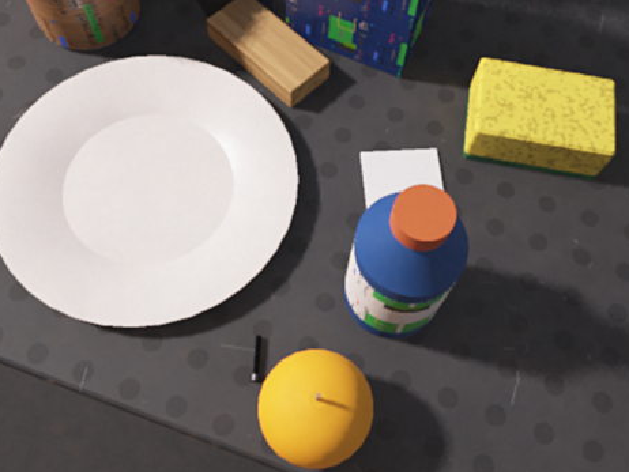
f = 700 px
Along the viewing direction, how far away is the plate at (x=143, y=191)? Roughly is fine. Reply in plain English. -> I'd estimate 462 millimetres.
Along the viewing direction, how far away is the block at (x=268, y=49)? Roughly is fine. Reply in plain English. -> I'd estimate 489 millimetres.
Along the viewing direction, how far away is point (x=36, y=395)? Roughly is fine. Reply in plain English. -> I'd estimate 1263 millimetres.
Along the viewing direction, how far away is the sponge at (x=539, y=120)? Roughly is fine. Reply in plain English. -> I'd estimate 451 millimetres.
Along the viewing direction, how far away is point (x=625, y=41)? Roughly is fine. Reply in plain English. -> I'd estimate 528 millimetres.
